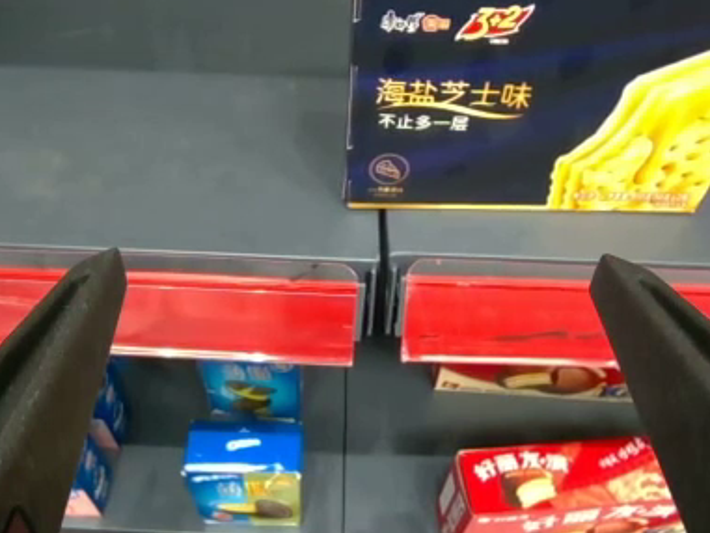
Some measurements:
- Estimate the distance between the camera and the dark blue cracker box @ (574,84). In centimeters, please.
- 23.2cm
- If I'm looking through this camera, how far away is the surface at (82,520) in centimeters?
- 55.7cm
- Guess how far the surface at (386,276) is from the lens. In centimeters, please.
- 26.2cm
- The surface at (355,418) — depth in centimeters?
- 64.3cm
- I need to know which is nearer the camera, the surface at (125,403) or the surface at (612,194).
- The surface at (612,194)
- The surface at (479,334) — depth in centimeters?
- 26.5cm
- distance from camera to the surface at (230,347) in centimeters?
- 26.6cm
